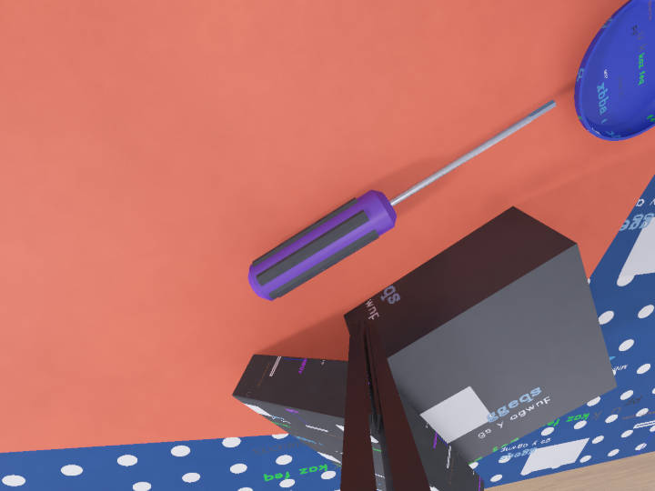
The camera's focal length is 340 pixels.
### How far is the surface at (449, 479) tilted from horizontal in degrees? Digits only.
53

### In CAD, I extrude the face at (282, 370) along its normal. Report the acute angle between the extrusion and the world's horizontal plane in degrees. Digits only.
0

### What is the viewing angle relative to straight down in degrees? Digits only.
31

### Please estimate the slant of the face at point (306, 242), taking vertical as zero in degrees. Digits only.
22

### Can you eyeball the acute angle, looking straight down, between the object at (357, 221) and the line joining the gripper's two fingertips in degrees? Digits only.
30

